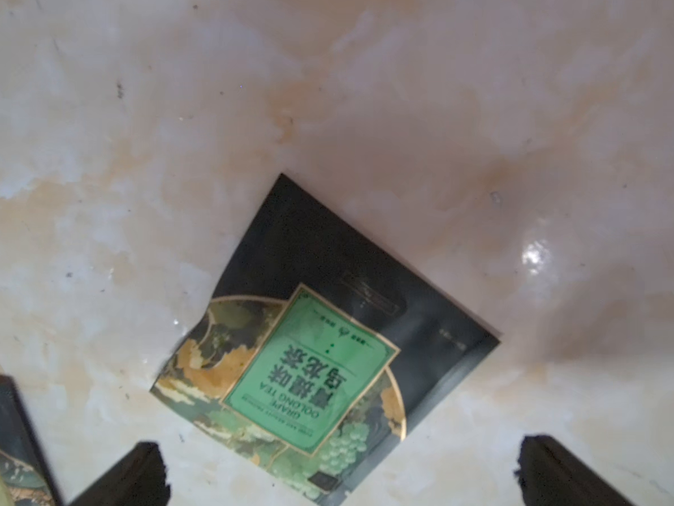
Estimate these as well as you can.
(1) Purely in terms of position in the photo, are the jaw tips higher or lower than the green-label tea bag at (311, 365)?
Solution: lower
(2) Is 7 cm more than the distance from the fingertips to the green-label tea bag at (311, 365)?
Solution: yes
